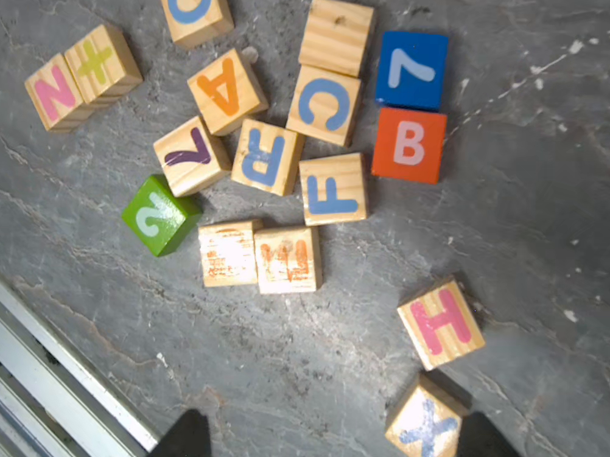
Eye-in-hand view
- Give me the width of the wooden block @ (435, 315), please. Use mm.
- Approximately 28 millimeters.
